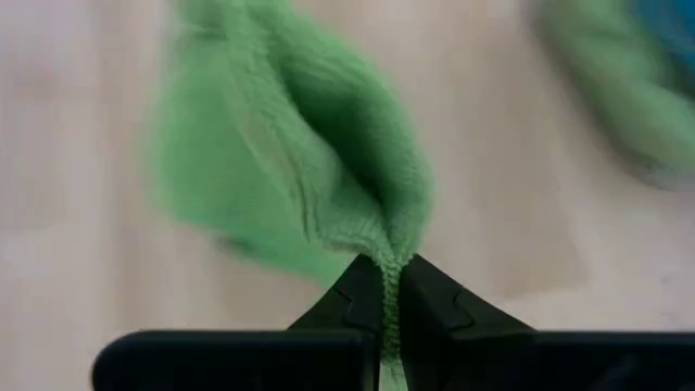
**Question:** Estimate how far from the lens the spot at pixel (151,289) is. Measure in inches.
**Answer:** 8.0 in

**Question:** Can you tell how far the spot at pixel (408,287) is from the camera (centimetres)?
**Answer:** 7.9 cm

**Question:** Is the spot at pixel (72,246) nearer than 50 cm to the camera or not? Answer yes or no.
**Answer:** Yes

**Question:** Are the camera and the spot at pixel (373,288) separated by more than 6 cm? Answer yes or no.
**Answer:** Yes

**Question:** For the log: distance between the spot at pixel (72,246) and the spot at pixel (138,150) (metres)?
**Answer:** 0.070 m

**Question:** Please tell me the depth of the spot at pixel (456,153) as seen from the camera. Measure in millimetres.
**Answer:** 200 mm

